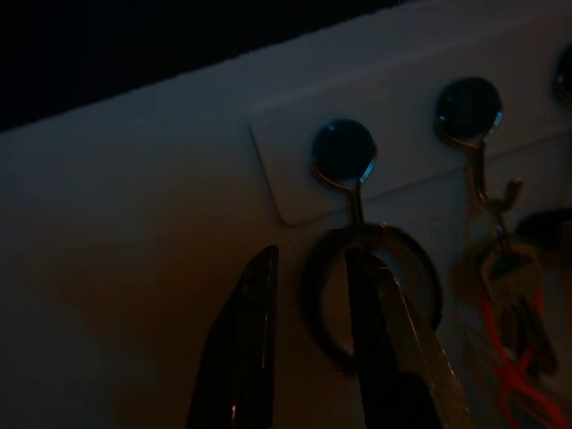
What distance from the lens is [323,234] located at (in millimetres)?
122

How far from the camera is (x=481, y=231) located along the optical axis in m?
0.130

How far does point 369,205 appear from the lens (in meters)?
0.123

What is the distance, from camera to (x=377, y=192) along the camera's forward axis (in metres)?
0.122

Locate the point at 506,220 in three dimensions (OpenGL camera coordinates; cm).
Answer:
(8.0, -0.2, -13.0)

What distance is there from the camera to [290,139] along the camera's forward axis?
0.378ft

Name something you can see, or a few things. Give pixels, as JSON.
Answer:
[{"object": "black ring", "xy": [311, 290]}]

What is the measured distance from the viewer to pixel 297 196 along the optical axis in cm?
11.9

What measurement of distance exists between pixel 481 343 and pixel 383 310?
8.2 cm

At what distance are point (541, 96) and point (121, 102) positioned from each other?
5.47 inches

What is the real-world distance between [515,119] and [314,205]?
76 millimetres

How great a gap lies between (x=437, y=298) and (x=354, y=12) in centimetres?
9.5

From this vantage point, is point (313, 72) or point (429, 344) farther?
point (313, 72)

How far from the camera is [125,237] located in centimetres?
11.4

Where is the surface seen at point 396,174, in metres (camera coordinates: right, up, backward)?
(0.037, 0.014, -0.122)

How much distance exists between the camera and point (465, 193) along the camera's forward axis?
127mm

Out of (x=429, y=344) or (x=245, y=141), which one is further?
(x=245, y=141)
